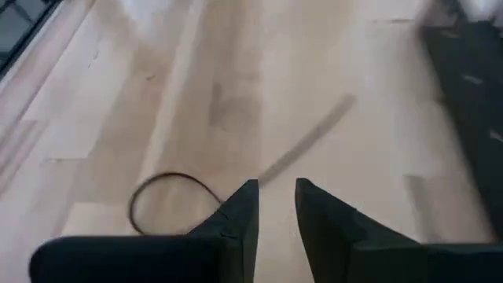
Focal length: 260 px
Pointing the fingers straight at the zipties at (170,200) calls for a shift of 2.6 inches to the left and 1.6 inches down.
Depth-wise, along the approach, the zipties at (170,200) lies in front of the fingers by 2.0 inches.
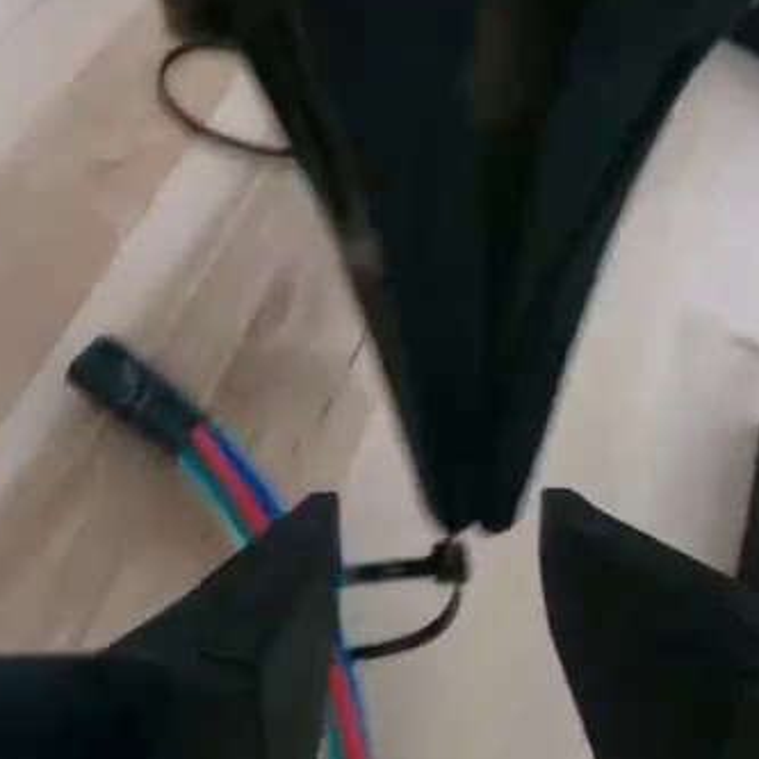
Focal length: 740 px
Depth-wise, along the approach, the short black plug at (121,381) lies in front of the fingers by 3.5 inches.
